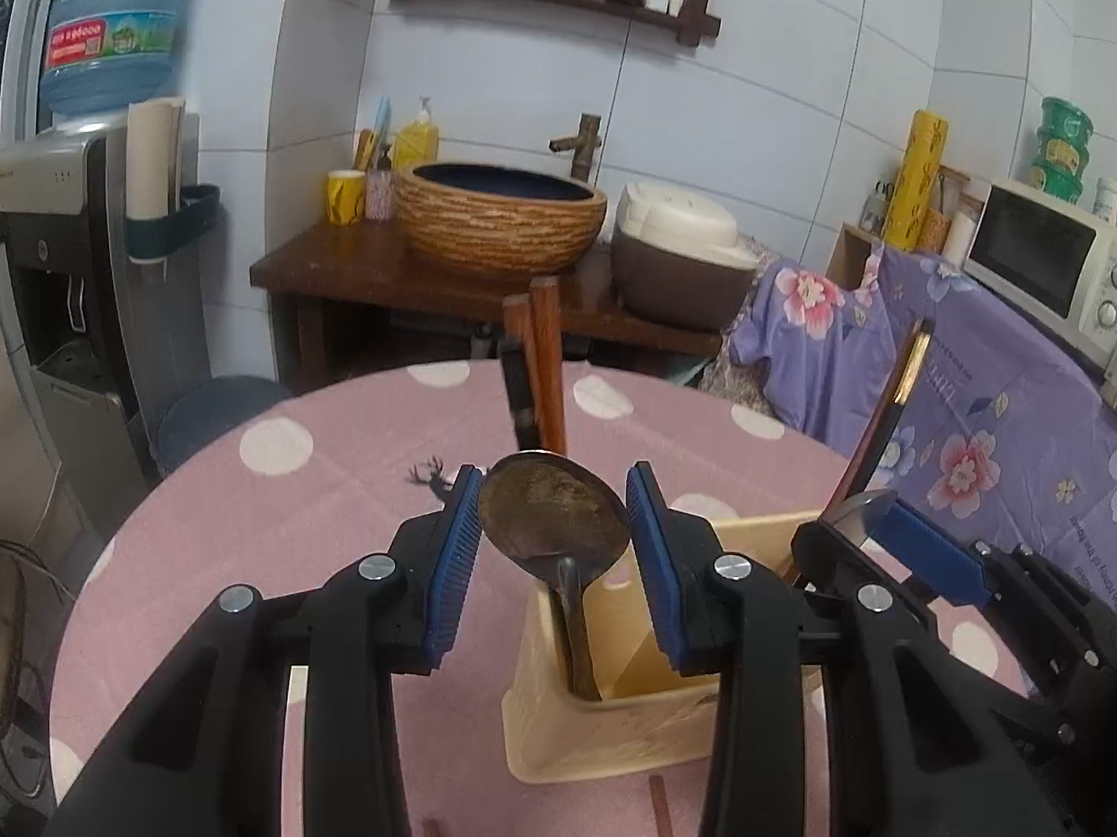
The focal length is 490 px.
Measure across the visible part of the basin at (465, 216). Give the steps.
Real span: about 33.9 cm
Opposite edges: (398, 210), (599, 230)
Apparent span = sqrt((599 - 398)^2 + (230 - 210)^2) = 202 px
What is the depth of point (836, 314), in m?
0.731
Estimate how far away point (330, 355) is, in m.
0.814
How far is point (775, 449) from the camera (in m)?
0.499
